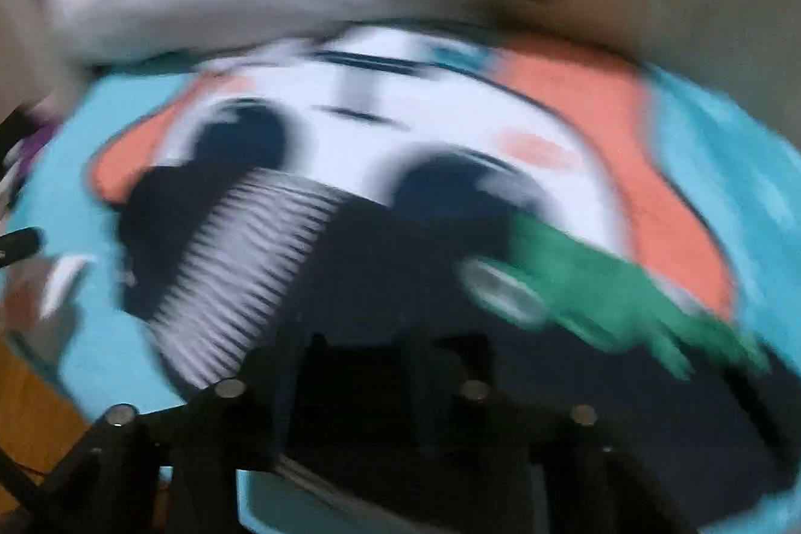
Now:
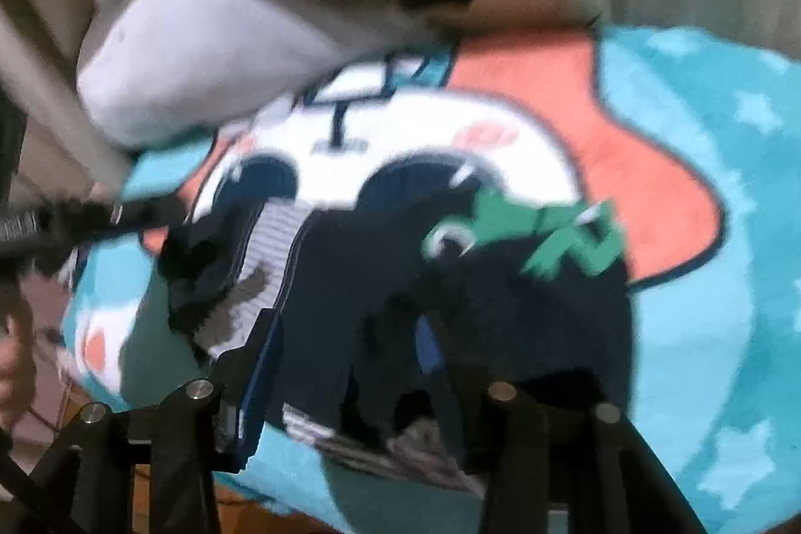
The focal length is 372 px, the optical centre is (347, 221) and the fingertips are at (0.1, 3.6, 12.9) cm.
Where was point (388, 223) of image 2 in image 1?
[432, 233]
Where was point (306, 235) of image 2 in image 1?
[327, 224]
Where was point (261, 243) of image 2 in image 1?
[262, 219]
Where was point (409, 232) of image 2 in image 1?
[458, 252]
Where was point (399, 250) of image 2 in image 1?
[447, 272]
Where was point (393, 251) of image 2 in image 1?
[439, 270]
